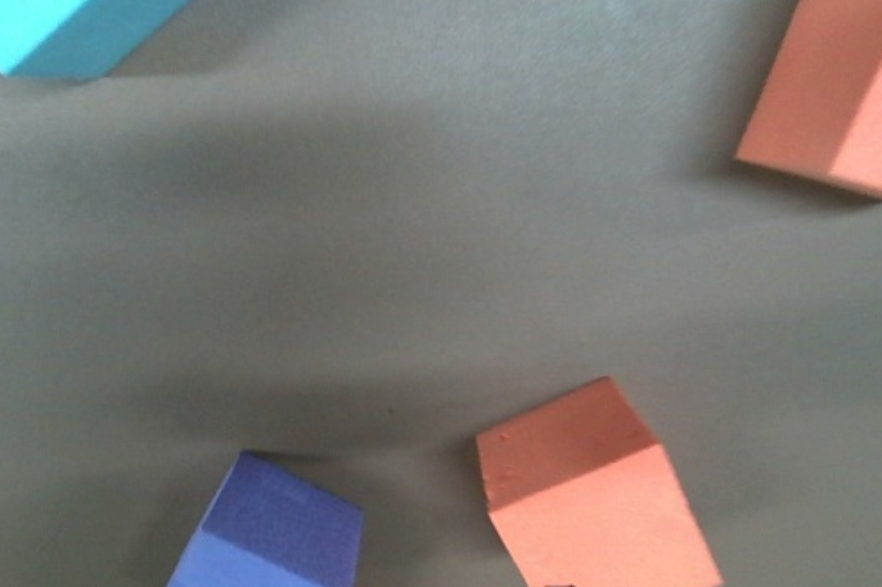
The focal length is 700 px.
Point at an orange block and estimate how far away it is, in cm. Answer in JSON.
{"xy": [600, 505], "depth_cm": 22.5}
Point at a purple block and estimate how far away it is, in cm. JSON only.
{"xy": [254, 586], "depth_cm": 24.7}
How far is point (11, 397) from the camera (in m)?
0.292
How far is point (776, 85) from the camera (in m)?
0.227
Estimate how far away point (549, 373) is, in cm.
27.5
